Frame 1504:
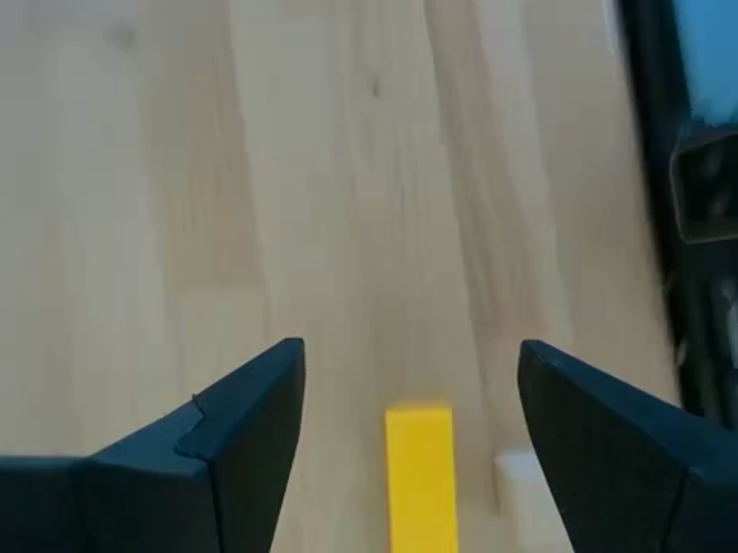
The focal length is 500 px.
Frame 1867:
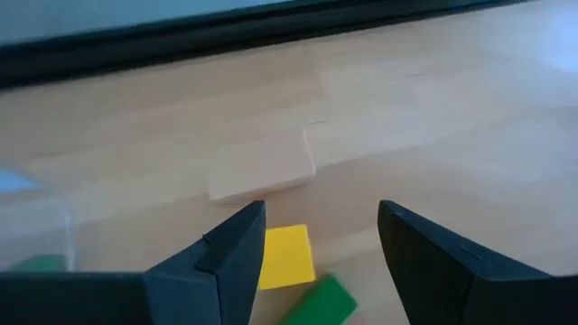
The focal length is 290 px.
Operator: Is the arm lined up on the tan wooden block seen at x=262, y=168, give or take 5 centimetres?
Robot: Yes.
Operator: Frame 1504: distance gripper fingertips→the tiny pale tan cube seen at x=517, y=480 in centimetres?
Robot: About 18 centimetres.
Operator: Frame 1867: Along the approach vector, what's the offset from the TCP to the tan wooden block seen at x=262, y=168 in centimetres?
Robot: About 6 centimetres.
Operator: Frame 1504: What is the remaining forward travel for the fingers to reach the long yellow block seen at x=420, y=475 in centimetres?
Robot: About 10 centimetres.
